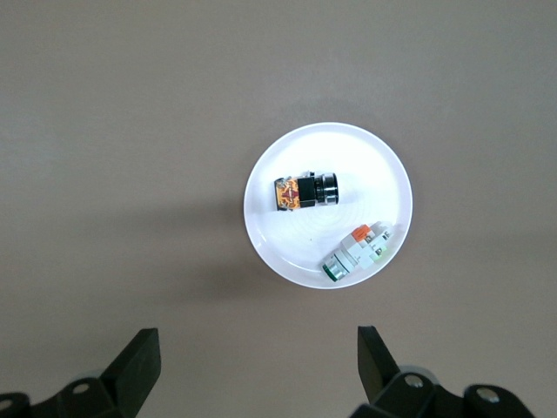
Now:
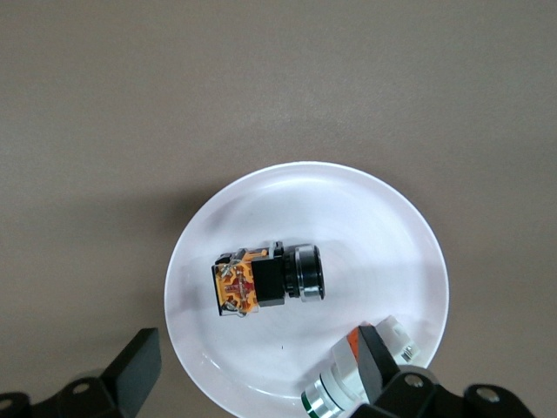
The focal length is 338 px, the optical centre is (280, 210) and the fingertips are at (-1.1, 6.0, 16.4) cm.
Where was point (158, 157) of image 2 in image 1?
[241, 119]
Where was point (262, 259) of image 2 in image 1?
[303, 177]
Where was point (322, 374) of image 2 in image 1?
[335, 253]
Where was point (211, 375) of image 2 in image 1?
[268, 252]
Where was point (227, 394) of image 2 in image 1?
[277, 265]
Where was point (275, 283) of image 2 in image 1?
[310, 192]
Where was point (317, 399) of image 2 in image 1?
[333, 266]
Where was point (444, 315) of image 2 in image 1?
[409, 218]
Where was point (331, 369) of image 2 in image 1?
[341, 250]
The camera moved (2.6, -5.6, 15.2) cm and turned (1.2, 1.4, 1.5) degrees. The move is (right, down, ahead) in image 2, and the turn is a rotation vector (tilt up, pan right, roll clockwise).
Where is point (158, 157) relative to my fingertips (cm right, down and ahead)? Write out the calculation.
Same point in image 1: (241, 119)
Lens distortion: small
With the camera's turn undone = (241, 119) rotated by (-1.2, -1.4, -1.5) degrees = (231, 127)
Parallax in x = 231 - 158 = 73 px
Pixels from centre = 231 - 280 = -49 px
Depth = (focal length * move right - pixels from centre * move ahead) / parallax = (338 * 2.6 - (-49) * 15.2) / 73 = (878.8 - (-744.8)) / 73 = 1623.6 / 73 = 22.2 cm
Right of the camera = (x - centre x) * depth / focal length = (158 - 280) * 22.2 / 338 = -8.0 cm
Down from the camera = (y - centre y) * depth / focal length = (157 - 210) * 22.2 / 338 = -3.5 cm
Offset = (right, down, depth) - fingertips = (-8.0, -3.5, 22.2) - (-1.1, 6.0, 16.4) = (-6.9, -9.5, 5.8) cm
Is that point where the fingertips would close? no
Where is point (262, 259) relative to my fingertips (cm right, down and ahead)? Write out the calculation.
Same point in image 1: (303, 177)
Lens distortion: small
With the camera's turn undone = (303, 177) rotated by (-1.2, -1.4, -1.5) degrees = (294, 184)
Parallax in y = 184 - 259 = -75 px
Pixels from centre = 184 - 210 = -26 px
Depth = (focal length * move down - pixels from centre * move ahead) / parallax = (338 * (-5.6) - (-26) * 15.2) / (-75) = (-1892.8 - (-395.2)) / (-75) = -1497.6 / (-75) = 20.0 cm
Right of the camera = (x - centre x) * depth / focal length = (262 - 280) * 20.0 / 338 = -1.1 cm
Down from the camera = (y - centre y) * depth / focal length = (259 - 210) * 20.0 / 338 = 2.9 cm
Offset = (right, down, depth) - fingertips = (-1.1, 2.9, 20.0) - (-1.1, 6.0, 16.4) = (0.0, -3.1, 3.6) cm
Is that point where the fingertips would close? no
